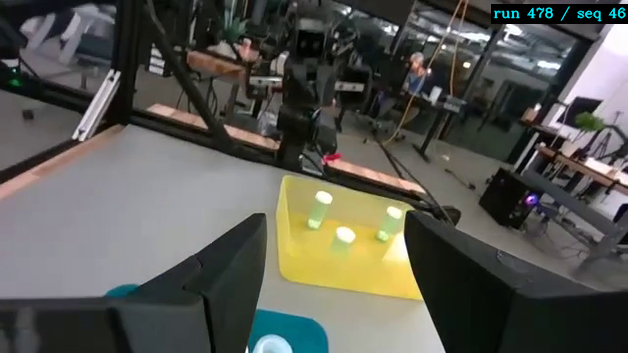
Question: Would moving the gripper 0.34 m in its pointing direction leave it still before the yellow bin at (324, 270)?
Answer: No

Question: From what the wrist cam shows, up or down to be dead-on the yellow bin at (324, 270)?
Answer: Down, in the camera frame.

